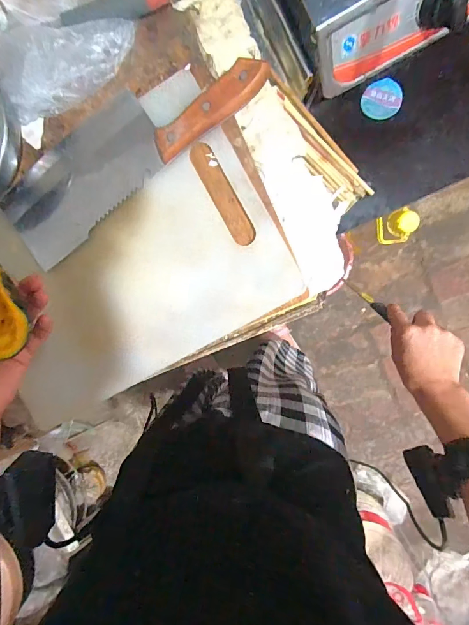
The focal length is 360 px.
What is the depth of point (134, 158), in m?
0.351
